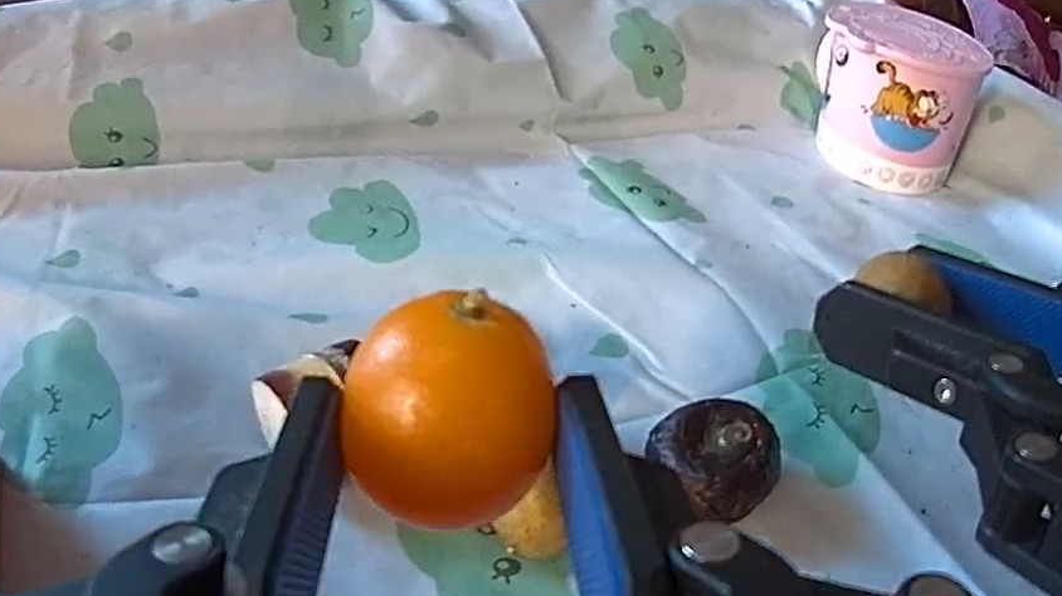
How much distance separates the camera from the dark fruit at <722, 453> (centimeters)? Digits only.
18.5
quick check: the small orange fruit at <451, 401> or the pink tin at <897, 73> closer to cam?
small orange fruit
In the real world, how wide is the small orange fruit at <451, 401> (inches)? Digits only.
1.2
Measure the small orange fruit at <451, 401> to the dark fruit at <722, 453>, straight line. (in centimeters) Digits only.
11.2
